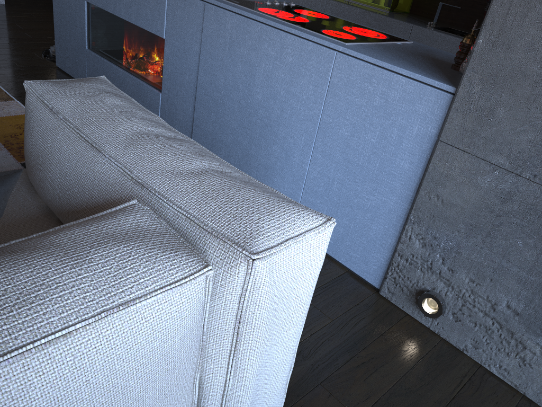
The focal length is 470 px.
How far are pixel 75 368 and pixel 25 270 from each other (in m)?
0.17

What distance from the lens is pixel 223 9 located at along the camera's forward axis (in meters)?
2.11

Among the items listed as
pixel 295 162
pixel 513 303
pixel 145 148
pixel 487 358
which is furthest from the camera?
pixel 295 162

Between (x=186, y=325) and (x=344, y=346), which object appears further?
(x=344, y=346)

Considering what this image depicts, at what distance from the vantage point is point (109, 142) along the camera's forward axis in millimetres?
1164

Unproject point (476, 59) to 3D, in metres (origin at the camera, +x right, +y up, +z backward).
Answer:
(0.61, 0.44, -1.39)

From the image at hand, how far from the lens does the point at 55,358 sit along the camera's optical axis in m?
0.65

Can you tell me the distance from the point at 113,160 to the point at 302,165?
3.37ft

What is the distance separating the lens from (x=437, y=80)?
1510 mm

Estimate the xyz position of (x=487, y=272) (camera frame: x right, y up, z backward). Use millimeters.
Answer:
(706, -213, -1529)

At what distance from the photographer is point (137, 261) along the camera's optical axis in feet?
2.54

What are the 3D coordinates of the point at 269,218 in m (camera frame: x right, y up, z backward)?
(0.00, -0.02, -0.95)

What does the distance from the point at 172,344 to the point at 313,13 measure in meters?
1.95

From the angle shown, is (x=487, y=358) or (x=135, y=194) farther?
(x=487, y=358)

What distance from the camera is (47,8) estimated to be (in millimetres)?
5098

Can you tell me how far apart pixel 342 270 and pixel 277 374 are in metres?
0.88

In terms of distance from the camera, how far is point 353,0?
457cm

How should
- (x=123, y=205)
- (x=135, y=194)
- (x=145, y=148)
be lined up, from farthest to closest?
1. (x=145, y=148)
2. (x=135, y=194)
3. (x=123, y=205)

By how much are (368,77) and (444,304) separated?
847 millimetres

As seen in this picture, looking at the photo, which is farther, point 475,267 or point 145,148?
point 475,267

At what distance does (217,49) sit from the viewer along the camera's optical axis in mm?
2199

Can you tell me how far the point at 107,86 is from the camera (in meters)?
1.46

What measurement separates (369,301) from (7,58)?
127 inches
